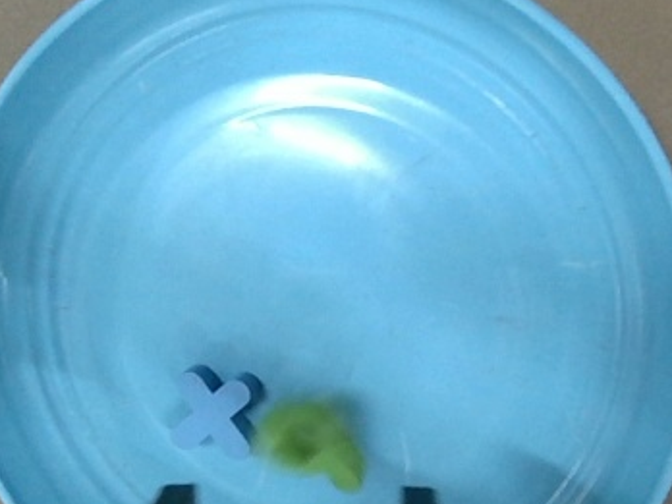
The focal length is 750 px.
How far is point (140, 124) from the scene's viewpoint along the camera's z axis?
20.6 centimetres

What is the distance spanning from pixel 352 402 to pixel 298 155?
0.232ft

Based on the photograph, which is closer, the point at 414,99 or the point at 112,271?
the point at 414,99

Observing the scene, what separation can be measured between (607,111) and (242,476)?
0.142 meters

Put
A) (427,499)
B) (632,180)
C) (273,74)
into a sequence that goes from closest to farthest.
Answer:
(427,499) < (632,180) < (273,74)

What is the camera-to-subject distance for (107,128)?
206 mm

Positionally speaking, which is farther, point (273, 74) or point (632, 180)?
point (273, 74)

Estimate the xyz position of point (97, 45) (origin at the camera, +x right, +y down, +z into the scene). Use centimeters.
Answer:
(-6.2, -5.4, 19.6)

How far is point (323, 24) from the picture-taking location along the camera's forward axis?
192mm

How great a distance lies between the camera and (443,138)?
19.5cm

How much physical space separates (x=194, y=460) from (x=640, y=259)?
138mm

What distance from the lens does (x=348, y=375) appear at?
0.692 feet

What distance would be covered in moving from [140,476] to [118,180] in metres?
0.088

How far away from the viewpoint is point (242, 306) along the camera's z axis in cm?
21.3

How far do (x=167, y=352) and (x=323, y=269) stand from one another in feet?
0.175

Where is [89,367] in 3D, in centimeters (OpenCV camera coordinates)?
(-7.3, 3.4, 22.1)

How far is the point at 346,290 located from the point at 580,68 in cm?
8.3

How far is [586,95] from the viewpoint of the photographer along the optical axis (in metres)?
0.173

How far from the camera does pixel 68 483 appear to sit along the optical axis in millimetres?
219

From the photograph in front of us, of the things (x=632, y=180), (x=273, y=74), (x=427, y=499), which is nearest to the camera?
(x=427, y=499)

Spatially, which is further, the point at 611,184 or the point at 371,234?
the point at 371,234

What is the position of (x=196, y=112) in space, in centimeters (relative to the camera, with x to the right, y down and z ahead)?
(-3.8, -3.8, 20.5)

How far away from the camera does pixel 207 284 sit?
21.4 cm
